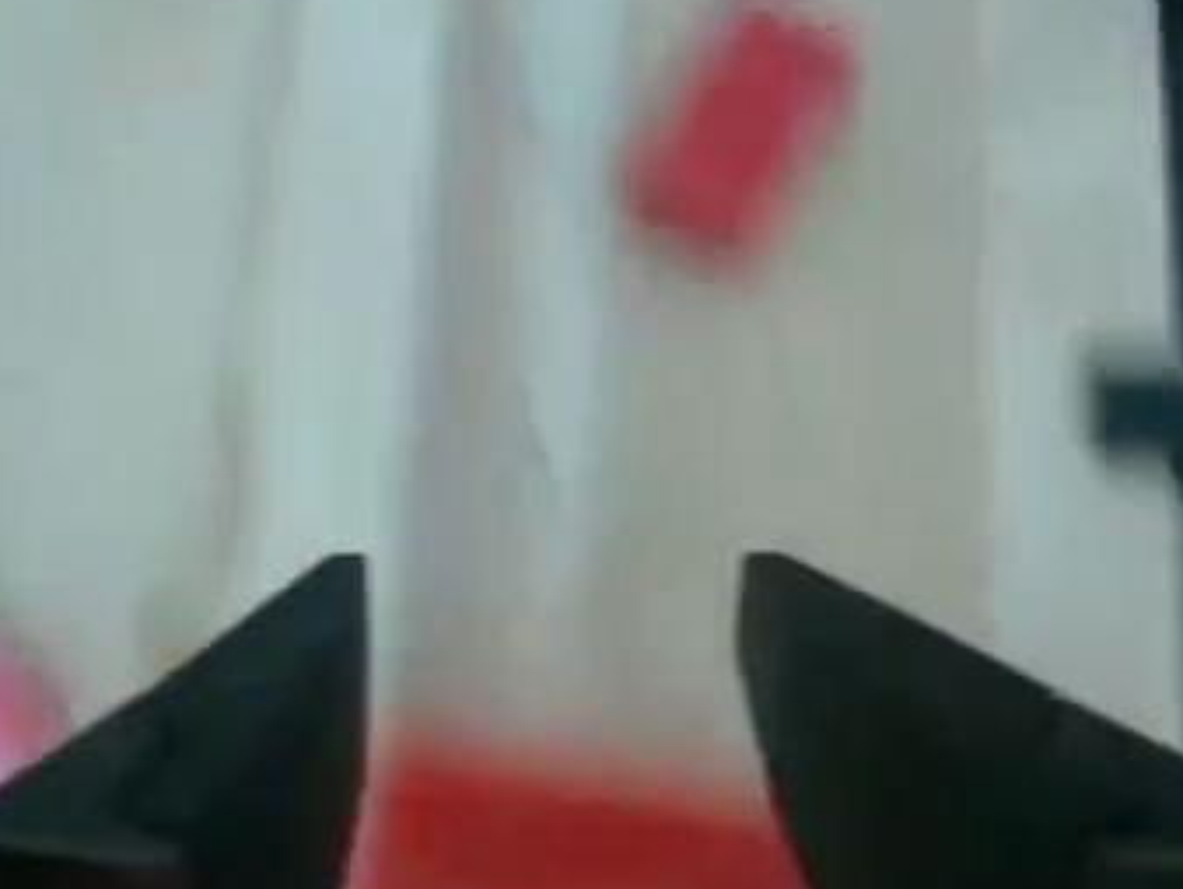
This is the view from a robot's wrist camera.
the red block near 750,131 width estimate - 3.6 centimetres
distance camera to the red block near 750,131 - 26.5 centimetres
length of the red block near 750,131 - 6.6 centimetres
